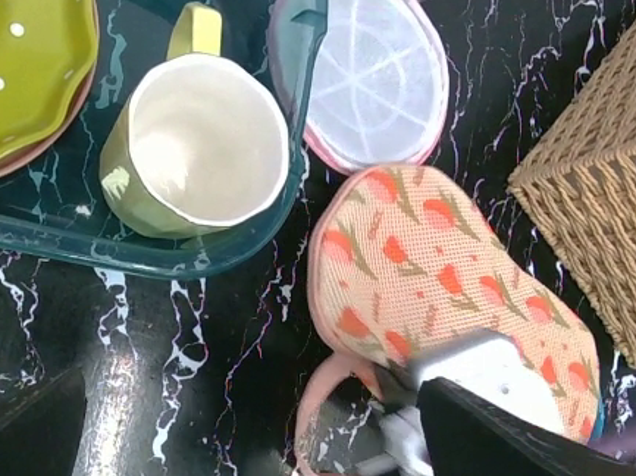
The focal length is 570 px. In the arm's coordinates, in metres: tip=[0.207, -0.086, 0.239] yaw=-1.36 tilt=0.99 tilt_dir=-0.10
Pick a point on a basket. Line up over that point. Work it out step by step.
Basket: at (608, 187)
Where the gripper would land: (102, 359)
Gap right in the image ≈ 0.370 m
Gap up in the image ≈ 0.137 m
Image right, in the arm's axes = (cos(yaw), sin(yaw)) = (cos(-1.36), sin(-1.36)) = (0.209, -0.978)
Image up, in the arm's axes = (-sin(yaw), cos(yaw)) = (0.978, 0.209)
Move = gap right × image right + gap up × image up = 0.370 × (0.209, -0.978) + 0.137 × (0.978, 0.209) = (0.211, -0.333) m
New position = tip + move = (0.207, -0.086) + (0.211, -0.333) = (0.418, -0.419) m
Distance to move = √(0.211² + (-0.333)²) = 0.394 m
Already lined up (within 0.02 m)? 0.394 ≥ 0.02, so no
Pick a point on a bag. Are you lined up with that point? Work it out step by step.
Bag: at (410, 272)
Where the gripper would land: (102, 359)
Gap right in the image ≈ 0.205 m
Gap up in the image ≈ 0.063 m
Image right, in the arm's axes = (cos(yaw), sin(yaw)) = (cos(-1.36), sin(-1.36)) = (0.209, -0.978)
Image up, in the arm's axes = (-sin(yaw), cos(yaw)) = (0.978, 0.209)
Move = gap right × image right + gap up × image up = 0.205 × (0.209, -0.978) + 0.063 × (0.978, 0.209) = (0.104, -0.187) m
New position = tip + move = (0.207, -0.086) + (0.104, -0.187) = (0.311, -0.273) m
Distance to move = √(0.104² + (-0.187)²) = 0.214 m
Lined up (within 0.02 m)? 0.214 ≥ 0.02, so no
